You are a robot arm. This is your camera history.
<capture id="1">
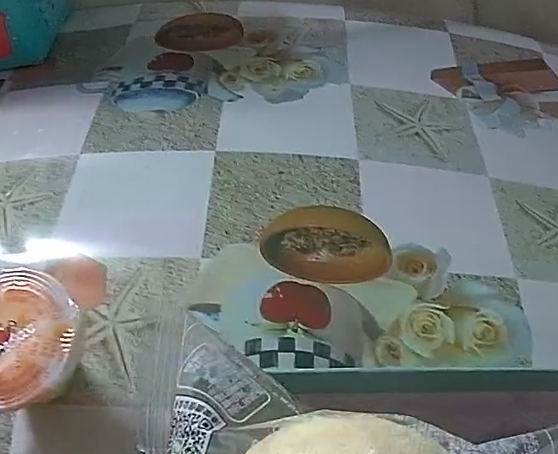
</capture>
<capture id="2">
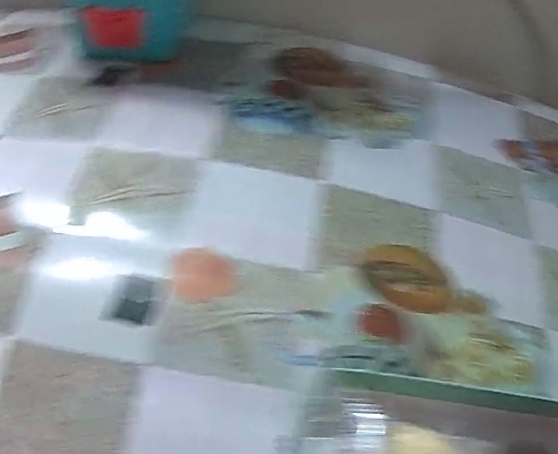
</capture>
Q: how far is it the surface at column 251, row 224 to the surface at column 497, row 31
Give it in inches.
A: 9.5 inches
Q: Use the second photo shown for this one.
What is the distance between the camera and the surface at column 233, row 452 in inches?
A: 7.7 inches
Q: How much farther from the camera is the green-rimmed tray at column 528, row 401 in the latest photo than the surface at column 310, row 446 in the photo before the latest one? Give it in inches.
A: 4.5 inches
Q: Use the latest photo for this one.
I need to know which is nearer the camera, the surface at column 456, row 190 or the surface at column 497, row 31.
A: The surface at column 456, row 190
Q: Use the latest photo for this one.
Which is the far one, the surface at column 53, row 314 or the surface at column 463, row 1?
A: The surface at column 463, row 1
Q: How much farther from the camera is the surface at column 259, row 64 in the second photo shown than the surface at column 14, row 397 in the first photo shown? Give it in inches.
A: 8.4 inches
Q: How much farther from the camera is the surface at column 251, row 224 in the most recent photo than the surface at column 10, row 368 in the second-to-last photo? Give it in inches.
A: 5.0 inches
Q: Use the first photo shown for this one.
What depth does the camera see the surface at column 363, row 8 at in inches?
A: 12.7 inches
